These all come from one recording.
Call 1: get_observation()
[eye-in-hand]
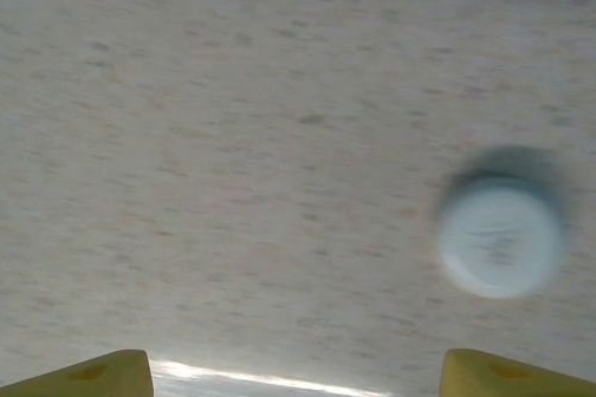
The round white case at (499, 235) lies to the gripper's right.
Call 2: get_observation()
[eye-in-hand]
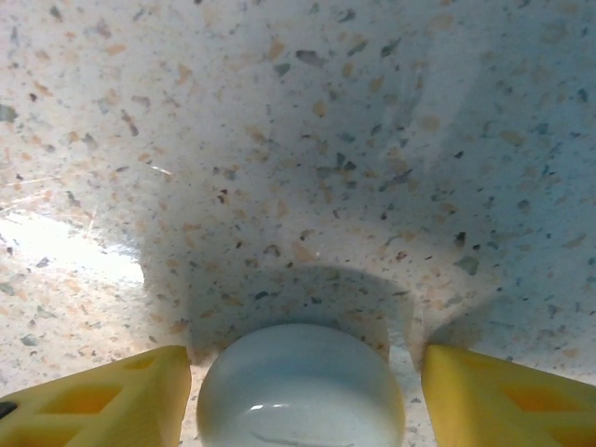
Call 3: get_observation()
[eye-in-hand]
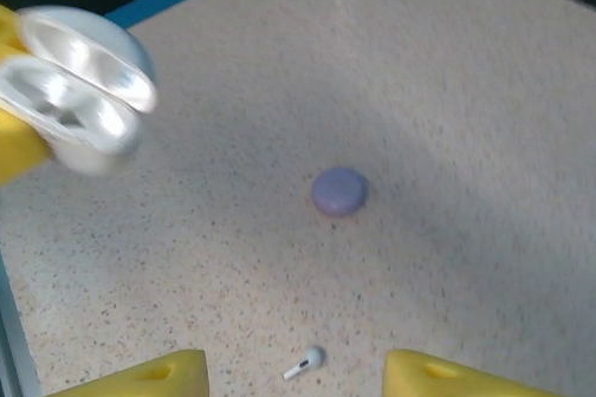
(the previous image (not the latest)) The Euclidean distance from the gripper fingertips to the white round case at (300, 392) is two centimetres.
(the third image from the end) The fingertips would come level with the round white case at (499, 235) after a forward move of nine centimetres.
